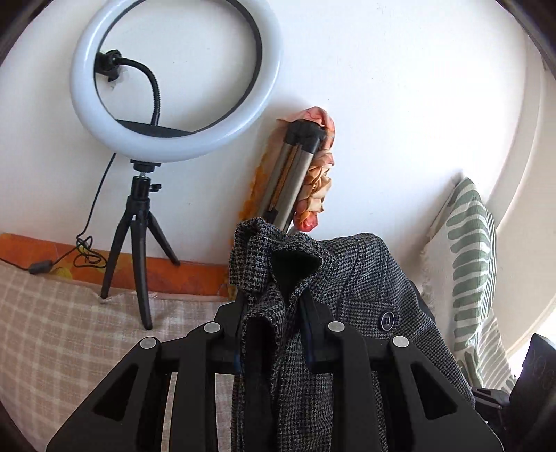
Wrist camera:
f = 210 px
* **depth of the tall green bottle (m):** No tall green bottle visible
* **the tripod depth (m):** 0.215
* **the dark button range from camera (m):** 0.135
